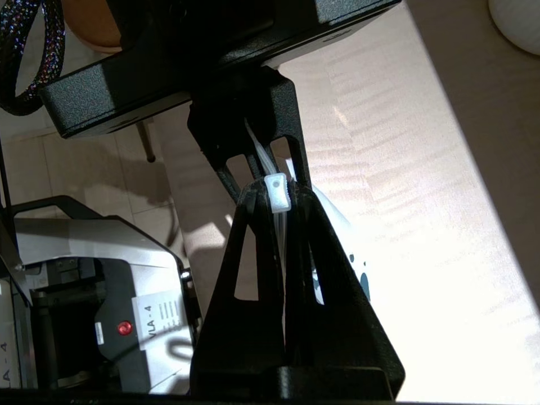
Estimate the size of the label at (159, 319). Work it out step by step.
Real size: about 9.7 cm
Edges: (155, 293), (164, 342)
Size in the image = sqrt((164 - 155)^2 + (342 - 293)^2) = 50 px
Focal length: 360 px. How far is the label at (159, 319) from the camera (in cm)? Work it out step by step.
Distance from the camera = focal length * real size / size in the image = 360 * 9.7 / 50 = 69.8 cm
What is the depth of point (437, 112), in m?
0.27
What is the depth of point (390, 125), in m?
0.26
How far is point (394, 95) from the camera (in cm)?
26.7
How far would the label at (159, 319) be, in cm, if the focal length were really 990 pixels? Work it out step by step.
Distance from the camera = focal length * real size / size in the image = 990 * 9.7 / 50 = 192.1 cm
